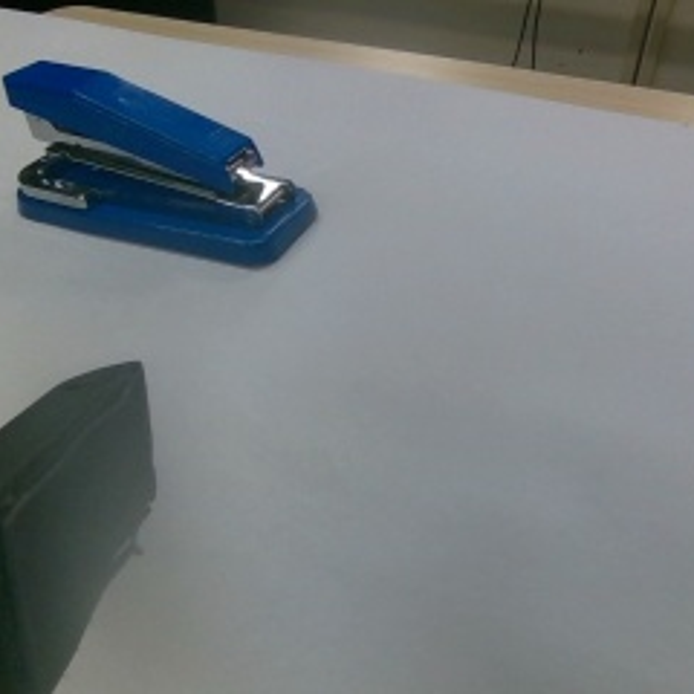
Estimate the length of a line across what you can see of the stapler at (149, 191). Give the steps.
True size ~ 5.7 cm
Edge pixels: (139, 240), (168, 102)
Size in pixels = sqrt((168 - 139)**2 + (240 - 102)**2) = 141 px
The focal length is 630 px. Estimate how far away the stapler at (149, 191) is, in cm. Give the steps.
Distance from the camera = focal length * true size / size in pixels = 630 * 5.7 / 141 = 25.5 cm
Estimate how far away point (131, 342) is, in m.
0.22
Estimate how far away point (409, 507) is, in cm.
16.7
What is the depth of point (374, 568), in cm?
15.4
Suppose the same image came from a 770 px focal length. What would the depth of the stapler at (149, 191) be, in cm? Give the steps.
Distance from the camera = focal length * true size / size in pixels = 770 * 5.7 / 141 = 31.1 cm
